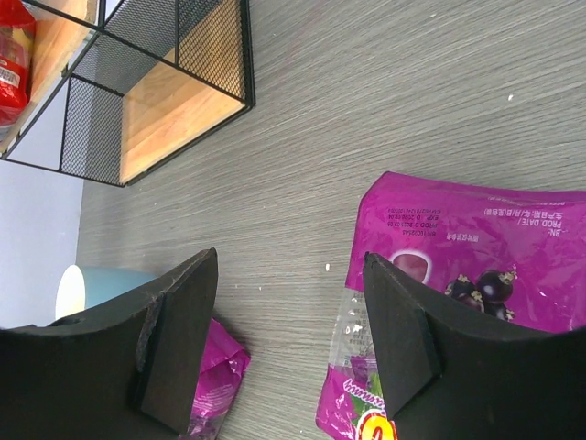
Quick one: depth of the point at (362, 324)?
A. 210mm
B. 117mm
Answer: A
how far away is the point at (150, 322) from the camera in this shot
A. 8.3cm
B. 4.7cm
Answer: A
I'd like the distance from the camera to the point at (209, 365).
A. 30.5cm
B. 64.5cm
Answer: A
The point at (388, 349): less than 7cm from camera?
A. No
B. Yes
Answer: A
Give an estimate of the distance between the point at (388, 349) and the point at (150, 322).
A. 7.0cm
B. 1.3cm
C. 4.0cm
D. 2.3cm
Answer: A
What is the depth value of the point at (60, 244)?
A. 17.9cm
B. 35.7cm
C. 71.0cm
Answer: C
